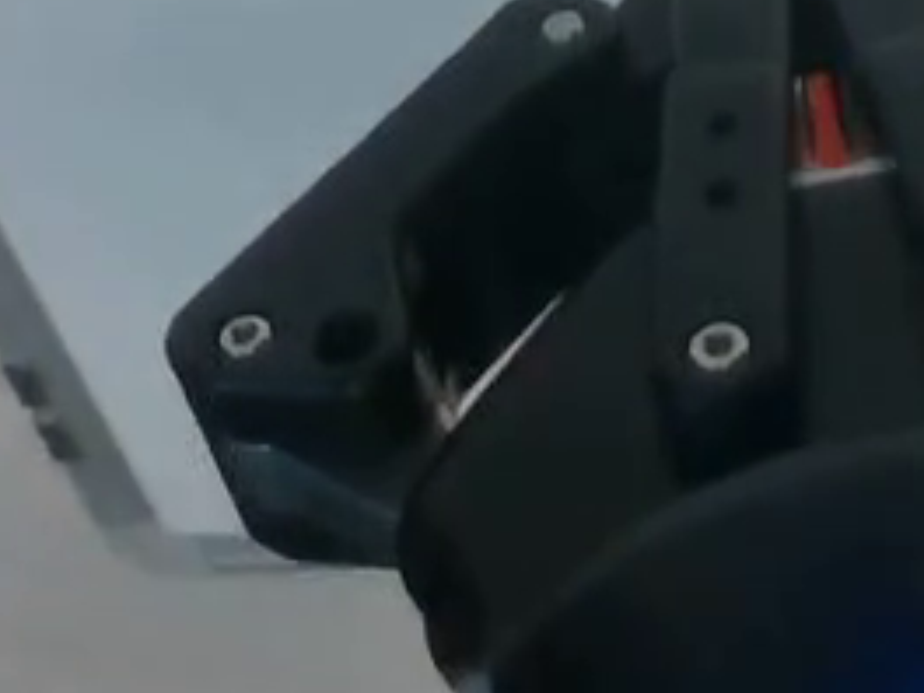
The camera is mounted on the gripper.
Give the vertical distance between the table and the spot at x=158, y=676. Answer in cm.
about 0.0 cm
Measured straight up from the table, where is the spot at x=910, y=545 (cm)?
about 23.6 cm
